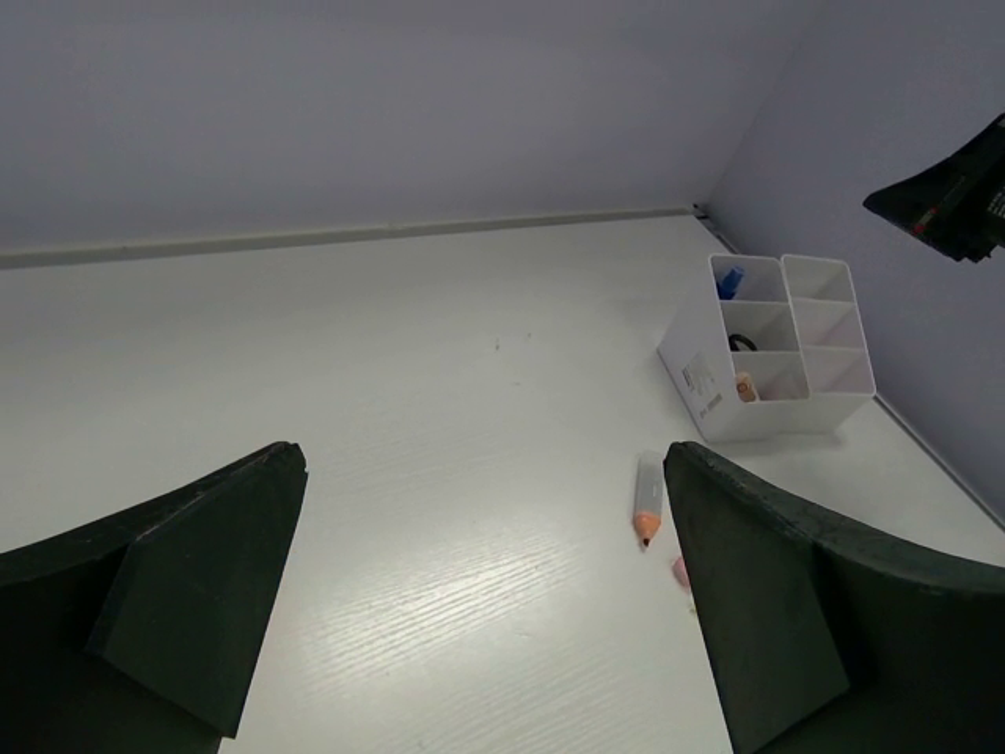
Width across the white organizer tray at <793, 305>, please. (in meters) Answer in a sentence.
Measured across, the white organizer tray at <793, 305> comes to 0.223m.
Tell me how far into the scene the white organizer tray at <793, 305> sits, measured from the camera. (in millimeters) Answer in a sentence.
The camera is separated from the white organizer tray at <793, 305> by 663mm.
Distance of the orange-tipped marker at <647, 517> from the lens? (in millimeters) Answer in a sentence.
From the lens, the orange-tipped marker at <647, 517> is about 546mm away.
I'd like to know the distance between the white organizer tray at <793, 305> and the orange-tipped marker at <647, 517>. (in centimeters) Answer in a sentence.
Going straight from the white organizer tray at <793, 305> to the orange-tipped marker at <647, 517> covers 30.0cm.
